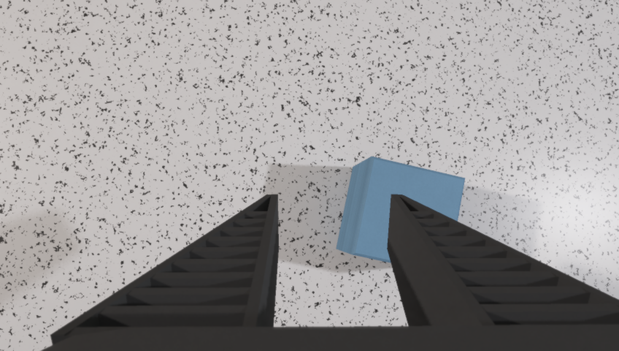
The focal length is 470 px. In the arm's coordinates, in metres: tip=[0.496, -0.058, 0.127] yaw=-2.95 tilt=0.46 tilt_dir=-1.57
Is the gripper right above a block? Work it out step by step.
Block: pixel (375, 202)
Spot straight below the gripper: (300, 221)
Error right in the image ≈ 0.029 m
Error up in the image ≈ 0.008 m
Image right, in the arm's axes = (cos(yaw), sin(yaw)) = (cos(-2.95), sin(-2.95)) = (-0.982, -0.190)
Image up, in the arm's axes = (-sin(yaw), cos(yaw)) = (0.190, -0.982)
Move = error right · image right + error up · image up = 0.029 · (-0.982, -0.190) + 0.008 · (0.190, -0.982) = (-0.027, -0.013) m
Target = tip + move = (0.496, -0.058) + (-0.027, -0.013) = (0.469, -0.071) m
Length of the move = √((-0.027)² + (-0.013)²) = 0.030 m
Lined up (within 0.02 m)? 0.030 ≥ 0.02, so no
